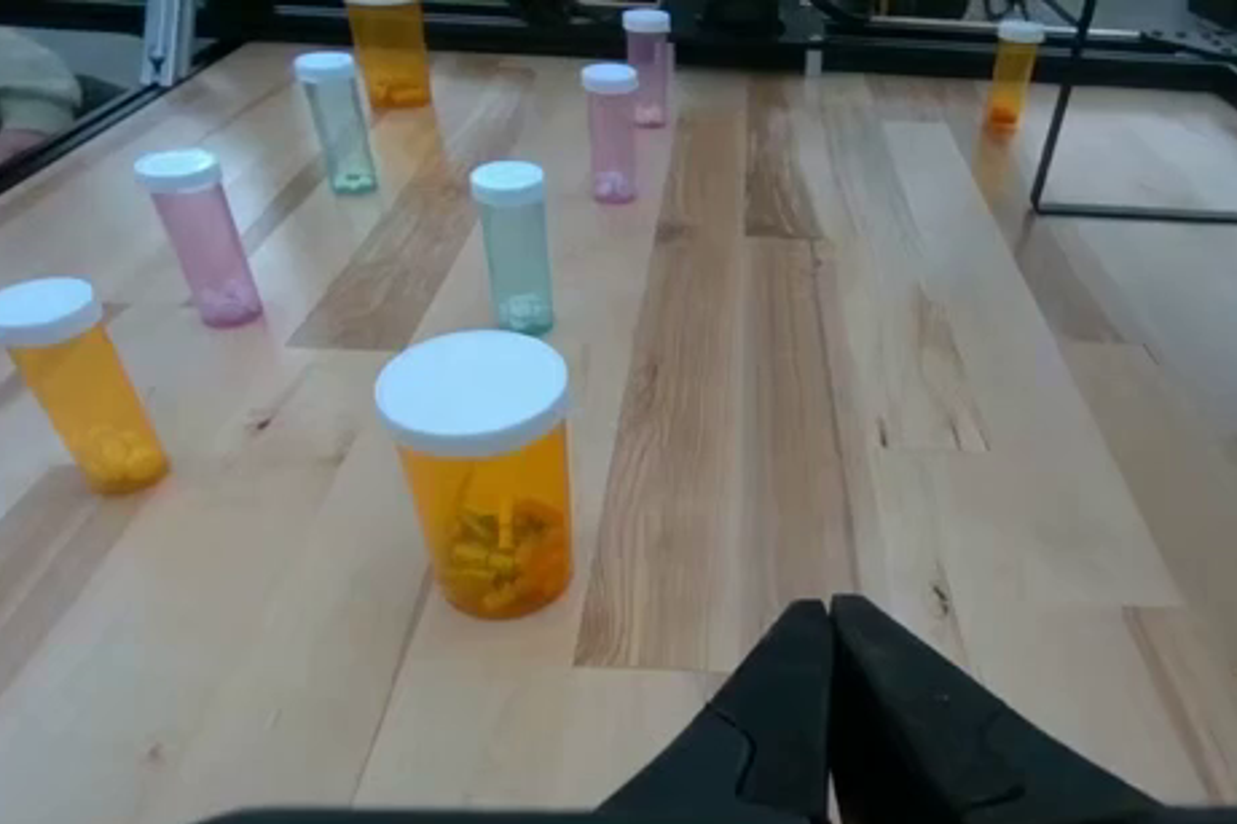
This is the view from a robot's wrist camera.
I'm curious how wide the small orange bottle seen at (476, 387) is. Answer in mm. 38
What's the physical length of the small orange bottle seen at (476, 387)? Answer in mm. 75
